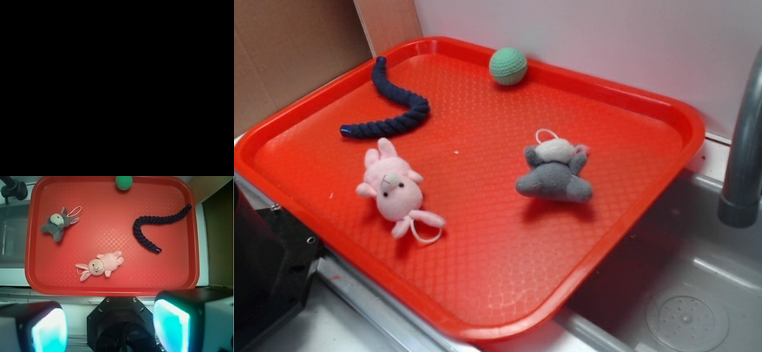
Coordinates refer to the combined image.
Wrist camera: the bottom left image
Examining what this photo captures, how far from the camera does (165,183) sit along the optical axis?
0.298 metres

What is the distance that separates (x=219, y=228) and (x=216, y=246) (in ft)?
0.141

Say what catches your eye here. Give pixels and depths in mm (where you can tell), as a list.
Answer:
- dark blue rope (156, 220)
- green ball (124, 181): 269 mm
- grey plush animal (57, 226): 256 mm
- pink bunny (100, 264): 253 mm

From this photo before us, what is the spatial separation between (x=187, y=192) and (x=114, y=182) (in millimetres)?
192

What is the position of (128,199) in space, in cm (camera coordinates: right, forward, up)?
(4.3, 29.7, 16.6)

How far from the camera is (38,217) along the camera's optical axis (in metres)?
0.287

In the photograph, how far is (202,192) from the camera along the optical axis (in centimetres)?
25.6

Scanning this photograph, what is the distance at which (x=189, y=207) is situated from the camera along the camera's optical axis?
0.933ft

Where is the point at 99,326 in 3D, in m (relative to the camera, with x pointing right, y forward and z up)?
(-0.024, 0.238, -0.121)

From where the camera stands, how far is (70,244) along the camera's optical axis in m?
0.286

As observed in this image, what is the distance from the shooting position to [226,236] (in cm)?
24.2

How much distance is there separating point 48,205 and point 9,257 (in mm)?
162

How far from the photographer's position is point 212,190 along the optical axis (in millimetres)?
229

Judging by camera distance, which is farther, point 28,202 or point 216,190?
point 28,202

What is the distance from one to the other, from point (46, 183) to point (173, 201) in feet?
1.084

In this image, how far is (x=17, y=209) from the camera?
0.289 metres
